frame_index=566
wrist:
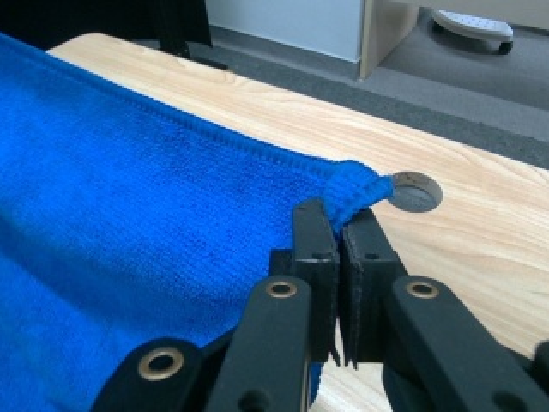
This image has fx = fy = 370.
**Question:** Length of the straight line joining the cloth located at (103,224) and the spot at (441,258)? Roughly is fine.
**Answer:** 9 inches

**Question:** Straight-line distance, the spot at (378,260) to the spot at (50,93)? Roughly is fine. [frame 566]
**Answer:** 8 inches

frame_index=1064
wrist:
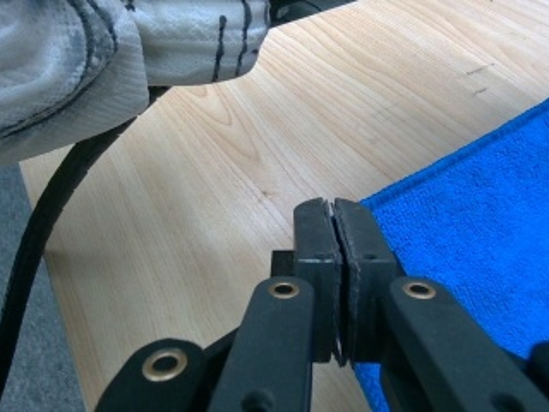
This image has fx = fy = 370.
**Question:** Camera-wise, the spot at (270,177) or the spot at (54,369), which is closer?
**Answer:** the spot at (270,177)

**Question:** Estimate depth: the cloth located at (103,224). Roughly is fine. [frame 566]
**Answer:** 7 inches

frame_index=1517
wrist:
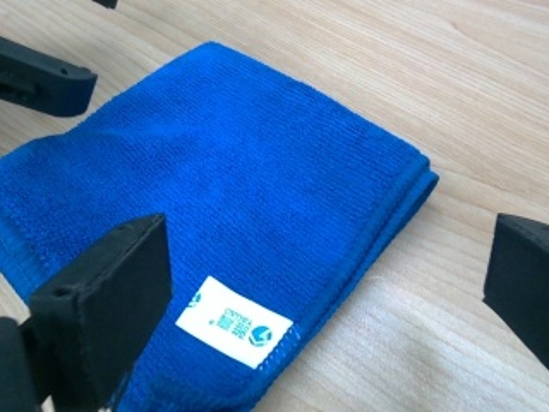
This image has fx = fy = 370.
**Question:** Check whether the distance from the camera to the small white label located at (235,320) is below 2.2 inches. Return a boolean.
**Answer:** false

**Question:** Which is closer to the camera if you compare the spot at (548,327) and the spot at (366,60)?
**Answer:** the spot at (548,327)

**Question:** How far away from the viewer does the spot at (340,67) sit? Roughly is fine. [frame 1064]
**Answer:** 12 inches

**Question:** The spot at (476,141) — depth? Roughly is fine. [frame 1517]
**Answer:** 7 inches

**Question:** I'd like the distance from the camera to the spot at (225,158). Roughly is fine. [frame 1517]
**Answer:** 7 inches

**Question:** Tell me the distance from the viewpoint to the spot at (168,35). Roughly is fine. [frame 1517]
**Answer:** 10 inches

